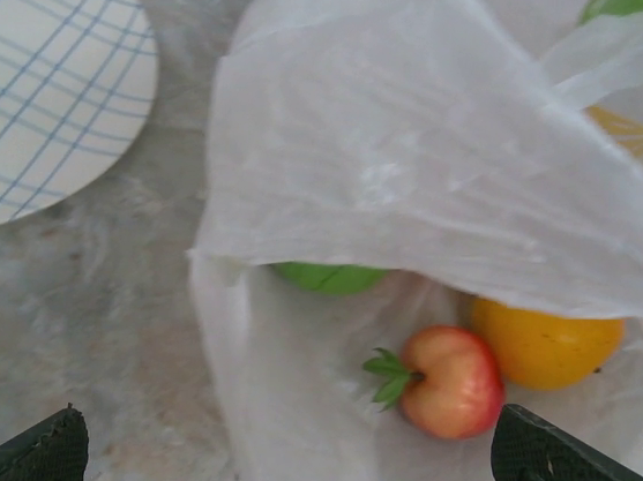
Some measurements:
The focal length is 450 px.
> Where is the plastic bag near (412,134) vertically relative to where my hand is pointing, in the wrist camera image?
A) 4.9 cm up
B) 4.9 cm down
A)
> The apple near (445,383), relative to the gripper: left side or right side?
A) left
B) right
B)
> Would you say the green fruit near (333,279) is left or right of the gripper?
A) left
B) right
B)
> Along the approach vector, what's the offset from the TCP to the plastic bag?
A) 2.2 cm
B) 3.1 cm
C) 6.5 cm
D) 4.5 cm
C)
> how far in front of the tool tip is the green fruit near (333,279), along the approach
A) 6.7 cm
B) 9.5 cm
C) 13.4 cm
C)
